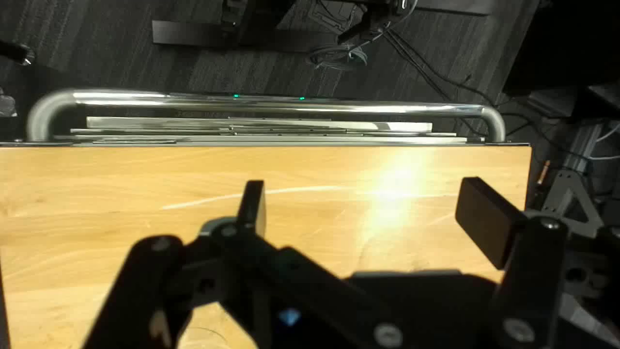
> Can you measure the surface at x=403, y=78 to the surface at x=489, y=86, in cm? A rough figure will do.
I'd say 36 cm.
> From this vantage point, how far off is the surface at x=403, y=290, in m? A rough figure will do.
I'd say 0.09 m.
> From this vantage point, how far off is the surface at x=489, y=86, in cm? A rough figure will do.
129 cm, roughly.
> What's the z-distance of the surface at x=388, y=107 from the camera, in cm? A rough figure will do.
Looks like 48 cm.
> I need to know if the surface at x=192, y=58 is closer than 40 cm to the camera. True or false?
False
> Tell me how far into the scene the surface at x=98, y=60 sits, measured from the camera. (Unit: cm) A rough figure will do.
Looks like 96 cm.
